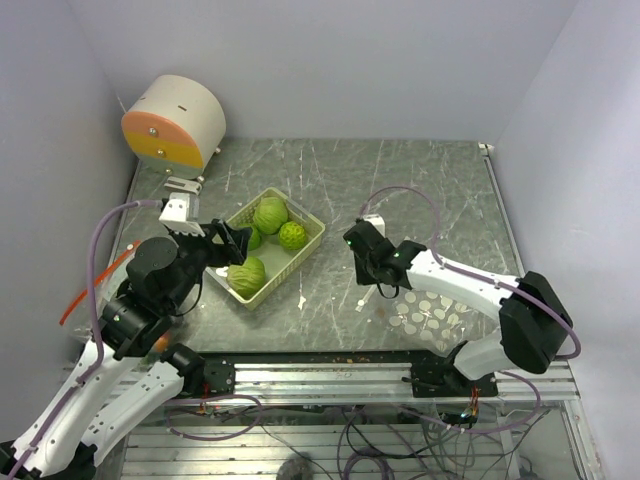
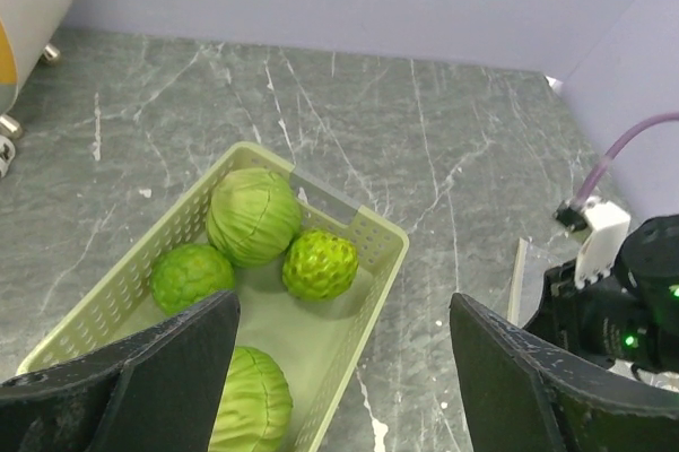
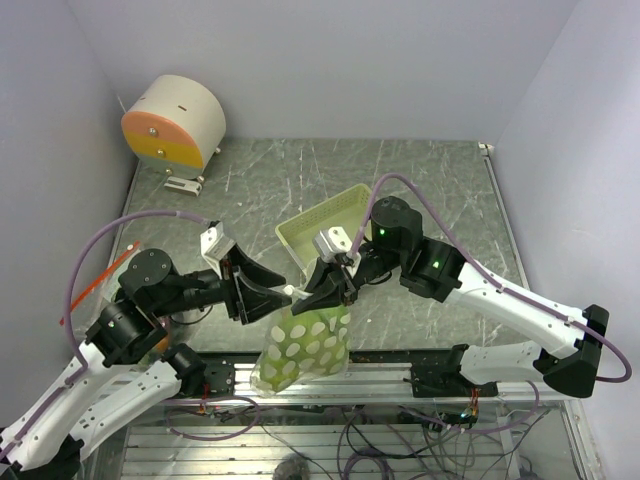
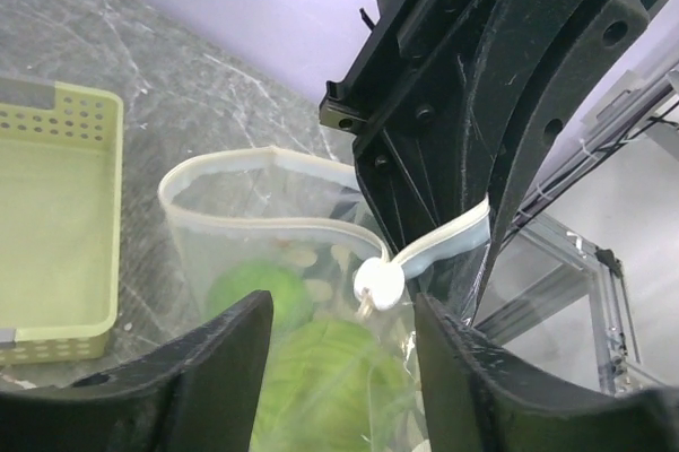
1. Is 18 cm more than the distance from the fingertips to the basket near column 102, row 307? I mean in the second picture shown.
no
